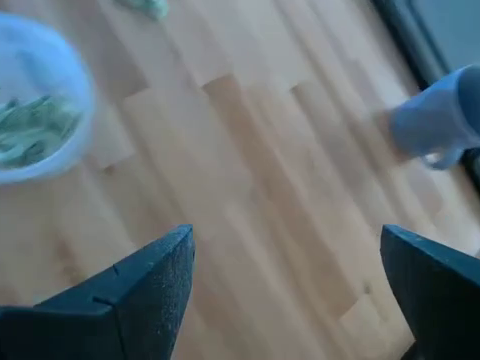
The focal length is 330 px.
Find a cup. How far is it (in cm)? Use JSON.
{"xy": [451, 120], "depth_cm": 33.5}
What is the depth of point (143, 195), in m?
0.299
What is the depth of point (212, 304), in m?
0.307
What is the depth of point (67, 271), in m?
0.268
